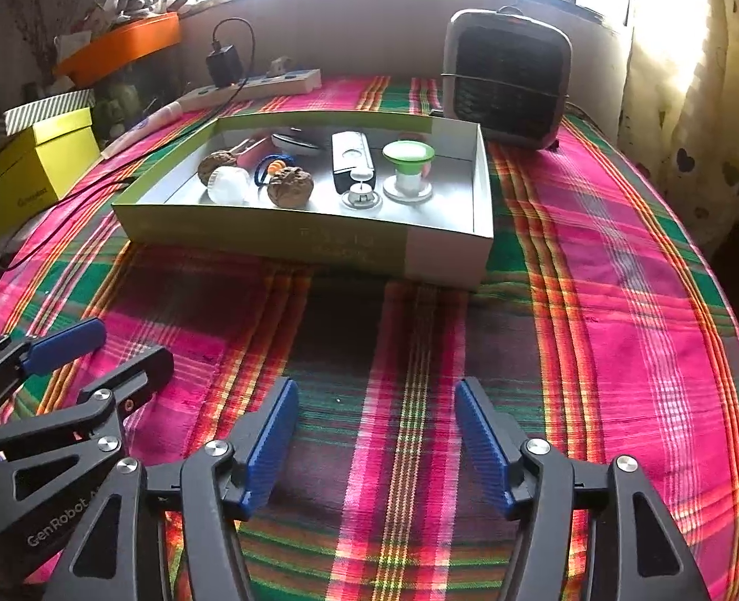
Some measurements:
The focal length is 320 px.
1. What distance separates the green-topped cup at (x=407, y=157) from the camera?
Roughly 18.2cm.
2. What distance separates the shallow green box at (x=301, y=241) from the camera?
Roughly 15.3cm.
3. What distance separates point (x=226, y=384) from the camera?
Roughly 12.7cm.
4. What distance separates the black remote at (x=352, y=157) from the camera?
Roughly 19.8cm.
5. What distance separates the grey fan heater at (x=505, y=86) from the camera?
Roughly 22.0cm.
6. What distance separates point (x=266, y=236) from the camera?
Roughly 15.6cm.
